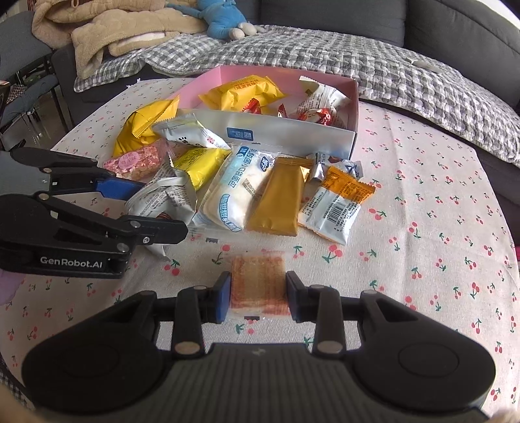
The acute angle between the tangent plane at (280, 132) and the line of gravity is 2 deg.
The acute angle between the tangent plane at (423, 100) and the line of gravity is 52 deg.
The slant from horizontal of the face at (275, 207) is 1 deg.
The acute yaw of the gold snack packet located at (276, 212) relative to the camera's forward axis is 18 deg.
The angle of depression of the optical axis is 49 deg.
